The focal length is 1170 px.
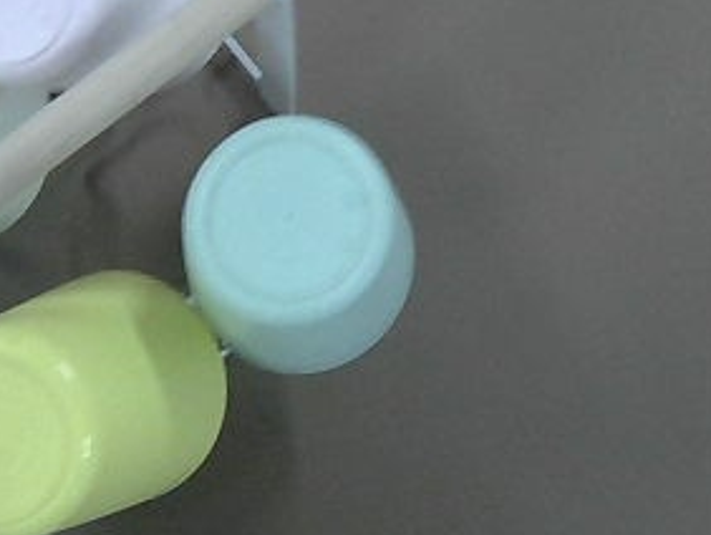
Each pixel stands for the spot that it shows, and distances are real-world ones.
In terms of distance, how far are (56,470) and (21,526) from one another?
0.017 m

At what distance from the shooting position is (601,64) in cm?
49.0

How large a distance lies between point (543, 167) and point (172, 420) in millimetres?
208

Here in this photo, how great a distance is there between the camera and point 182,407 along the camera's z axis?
357 mm

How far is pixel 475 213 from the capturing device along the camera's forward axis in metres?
0.481

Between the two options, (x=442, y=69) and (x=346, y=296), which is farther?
(x=442, y=69)

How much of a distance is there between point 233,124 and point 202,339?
13.4 centimetres

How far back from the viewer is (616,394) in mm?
475

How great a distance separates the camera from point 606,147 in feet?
1.595

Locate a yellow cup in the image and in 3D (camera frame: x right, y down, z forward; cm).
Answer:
(61, 402), at (-7.5, 3.5, 30.4)

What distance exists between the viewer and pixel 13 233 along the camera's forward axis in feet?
1.547

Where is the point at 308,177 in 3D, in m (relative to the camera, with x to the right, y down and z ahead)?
(-0.013, -0.024, 0.317)

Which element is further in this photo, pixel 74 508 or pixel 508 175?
pixel 508 175

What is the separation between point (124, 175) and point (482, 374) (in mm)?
166

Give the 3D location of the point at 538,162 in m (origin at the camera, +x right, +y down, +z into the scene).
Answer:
(0.076, -0.043, 0.484)

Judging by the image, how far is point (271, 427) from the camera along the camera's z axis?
0.468 metres

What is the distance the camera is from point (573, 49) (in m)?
0.490
